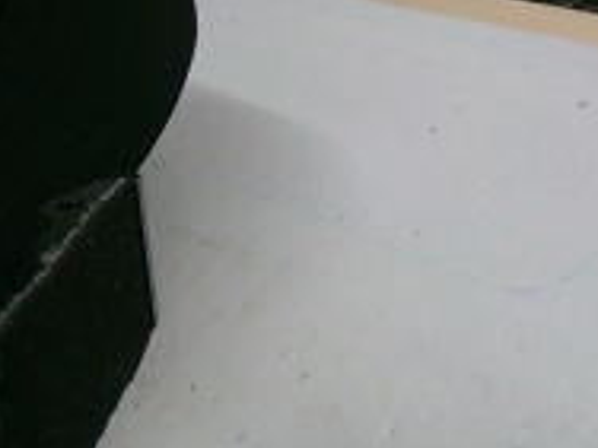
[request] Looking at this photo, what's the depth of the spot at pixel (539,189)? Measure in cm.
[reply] 32.5 cm
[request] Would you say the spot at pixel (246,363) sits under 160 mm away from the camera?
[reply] no
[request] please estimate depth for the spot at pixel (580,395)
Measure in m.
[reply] 0.248 m
